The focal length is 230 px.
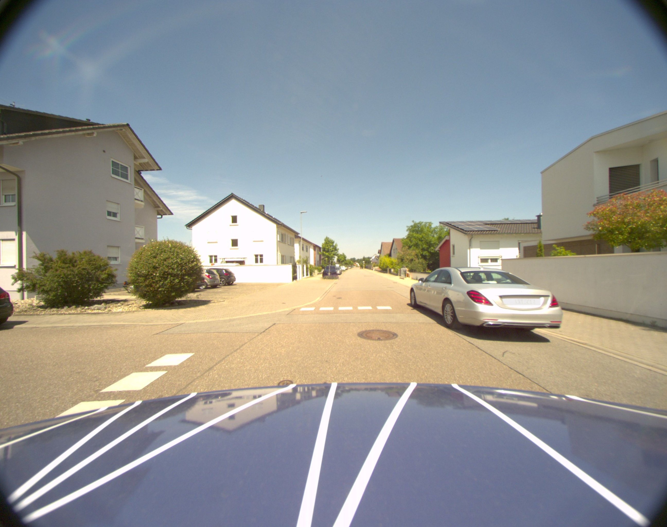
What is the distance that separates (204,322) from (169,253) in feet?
9.97

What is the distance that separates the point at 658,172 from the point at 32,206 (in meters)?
27.9

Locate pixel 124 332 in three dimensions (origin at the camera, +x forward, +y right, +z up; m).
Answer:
(6.47, -5.79, -1.84)

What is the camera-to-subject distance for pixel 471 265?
70.2ft

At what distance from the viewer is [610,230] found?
23.7 feet

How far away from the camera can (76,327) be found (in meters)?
7.05

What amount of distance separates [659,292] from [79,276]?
17.5 metres

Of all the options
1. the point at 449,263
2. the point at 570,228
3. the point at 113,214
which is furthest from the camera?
the point at 449,263

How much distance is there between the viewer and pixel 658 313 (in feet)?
17.7

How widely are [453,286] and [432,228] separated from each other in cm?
4415

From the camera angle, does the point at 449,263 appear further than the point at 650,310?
Yes

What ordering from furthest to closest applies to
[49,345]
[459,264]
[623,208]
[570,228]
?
1. [459,264]
2. [570,228]
3. [623,208]
4. [49,345]

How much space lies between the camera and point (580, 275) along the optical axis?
7203mm

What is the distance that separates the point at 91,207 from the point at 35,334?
35.5 ft

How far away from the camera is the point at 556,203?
1269 cm

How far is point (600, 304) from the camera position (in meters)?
6.65

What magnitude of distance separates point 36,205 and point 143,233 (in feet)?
20.0

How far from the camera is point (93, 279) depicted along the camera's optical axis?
370 inches

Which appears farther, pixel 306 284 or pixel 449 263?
pixel 449 263

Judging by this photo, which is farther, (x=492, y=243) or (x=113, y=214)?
(x=492, y=243)

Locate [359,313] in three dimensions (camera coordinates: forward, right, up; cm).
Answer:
(856, 91, -172)

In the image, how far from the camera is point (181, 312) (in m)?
8.90

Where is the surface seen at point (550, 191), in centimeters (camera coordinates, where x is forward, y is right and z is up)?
(1304, 1198, 418)
